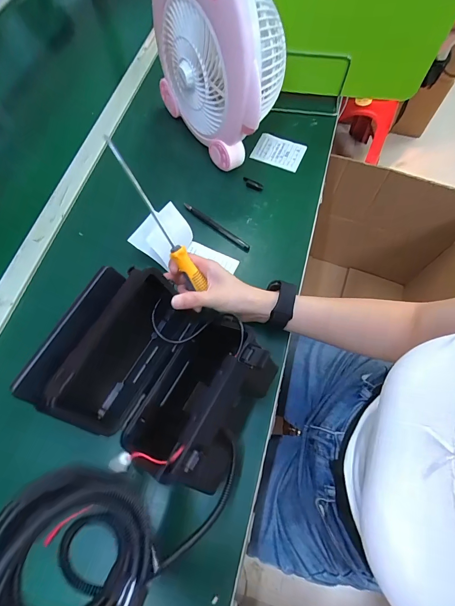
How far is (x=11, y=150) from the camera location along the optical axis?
76.09 inches

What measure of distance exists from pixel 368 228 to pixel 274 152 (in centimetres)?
62.1

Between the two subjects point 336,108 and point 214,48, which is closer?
point 214,48

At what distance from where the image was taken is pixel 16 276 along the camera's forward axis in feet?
1.614

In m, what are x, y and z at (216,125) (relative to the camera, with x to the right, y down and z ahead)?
(-0.019, -0.282, 0.527)

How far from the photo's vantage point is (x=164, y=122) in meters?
0.634

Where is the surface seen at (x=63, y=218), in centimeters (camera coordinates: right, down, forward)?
(-27.1, -14.1, 53.5)

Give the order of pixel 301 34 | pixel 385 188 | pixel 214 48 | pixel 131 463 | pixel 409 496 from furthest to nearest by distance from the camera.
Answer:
pixel 385 188 → pixel 301 34 → pixel 214 48 → pixel 131 463 → pixel 409 496

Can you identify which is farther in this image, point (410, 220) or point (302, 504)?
point (410, 220)

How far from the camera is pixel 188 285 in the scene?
429mm

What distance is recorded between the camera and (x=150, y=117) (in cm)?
63.1

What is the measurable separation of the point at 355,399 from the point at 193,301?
11.11 inches

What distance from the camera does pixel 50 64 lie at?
60.04 inches

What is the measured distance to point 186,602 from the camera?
0.348 meters

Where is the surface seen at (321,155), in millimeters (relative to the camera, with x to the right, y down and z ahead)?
(165, -263, 598)

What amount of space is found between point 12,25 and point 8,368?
163.0 centimetres

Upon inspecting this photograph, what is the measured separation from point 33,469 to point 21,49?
1811 millimetres

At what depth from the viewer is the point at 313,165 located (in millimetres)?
594

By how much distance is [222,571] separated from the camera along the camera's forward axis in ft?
1.193

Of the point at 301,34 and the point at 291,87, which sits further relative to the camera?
the point at 291,87

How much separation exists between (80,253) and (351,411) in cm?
47.8

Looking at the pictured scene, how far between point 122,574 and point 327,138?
26.49 inches

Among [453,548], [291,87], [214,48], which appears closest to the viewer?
[453,548]
